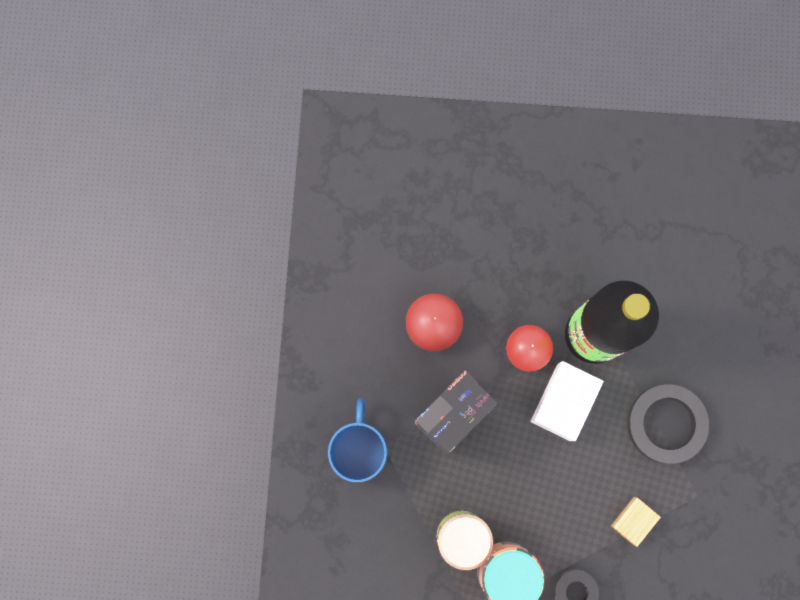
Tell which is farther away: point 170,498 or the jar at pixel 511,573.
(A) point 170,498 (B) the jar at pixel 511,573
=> (A) point 170,498
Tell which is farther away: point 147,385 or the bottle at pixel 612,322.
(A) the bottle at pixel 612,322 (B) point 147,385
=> (B) point 147,385
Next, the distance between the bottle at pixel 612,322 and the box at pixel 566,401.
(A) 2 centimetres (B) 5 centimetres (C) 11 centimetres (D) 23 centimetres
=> (D) 23 centimetres
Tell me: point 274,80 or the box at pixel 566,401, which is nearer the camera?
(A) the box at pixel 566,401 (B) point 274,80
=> (A) the box at pixel 566,401
